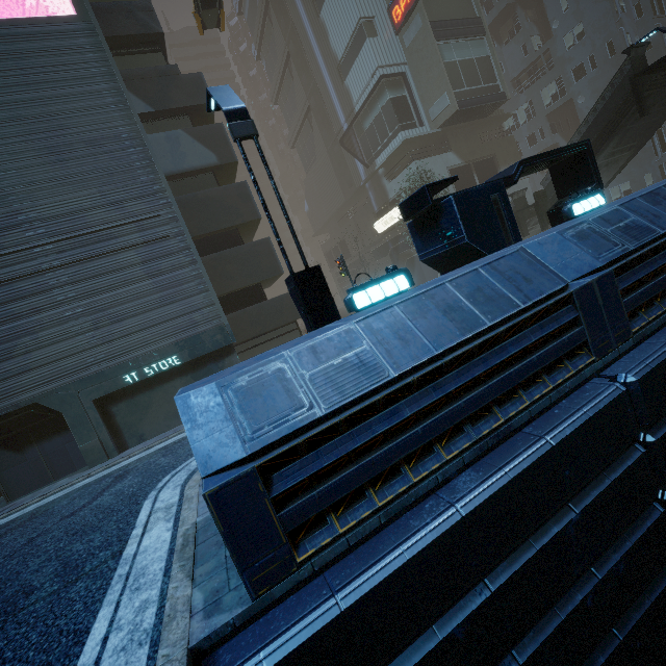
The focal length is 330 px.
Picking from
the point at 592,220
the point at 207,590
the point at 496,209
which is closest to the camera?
the point at 207,590

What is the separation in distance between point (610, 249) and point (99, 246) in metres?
14.6

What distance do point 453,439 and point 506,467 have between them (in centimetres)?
63

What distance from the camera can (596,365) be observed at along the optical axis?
5004mm

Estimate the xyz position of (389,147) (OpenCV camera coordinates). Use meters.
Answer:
(4.88, -15.99, 28.67)

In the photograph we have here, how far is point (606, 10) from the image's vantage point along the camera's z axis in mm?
28625

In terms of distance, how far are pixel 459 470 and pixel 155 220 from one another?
13363 millimetres

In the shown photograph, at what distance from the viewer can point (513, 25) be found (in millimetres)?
36281

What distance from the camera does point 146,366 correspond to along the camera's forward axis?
12336 millimetres

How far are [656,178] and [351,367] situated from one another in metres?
41.4

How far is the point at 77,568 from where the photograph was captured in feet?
16.8

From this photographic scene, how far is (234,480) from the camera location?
3141 mm

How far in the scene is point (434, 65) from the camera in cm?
2536

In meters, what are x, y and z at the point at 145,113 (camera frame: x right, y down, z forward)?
(-8.75, -10.21, 15.52)

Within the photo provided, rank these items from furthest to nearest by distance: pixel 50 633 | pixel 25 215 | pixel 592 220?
pixel 25 215, pixel 592 220, pixel 50 633

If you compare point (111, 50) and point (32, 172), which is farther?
point (111, 50)

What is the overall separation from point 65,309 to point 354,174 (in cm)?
3032

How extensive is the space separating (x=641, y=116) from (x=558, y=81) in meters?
27.9

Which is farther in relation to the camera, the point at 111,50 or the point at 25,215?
the point at 111,50

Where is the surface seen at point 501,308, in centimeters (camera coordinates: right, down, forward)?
(233, -34, 462)

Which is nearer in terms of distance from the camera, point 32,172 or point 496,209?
point 496,209

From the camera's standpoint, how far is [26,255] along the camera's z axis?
1123cm

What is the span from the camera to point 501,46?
1499 inches
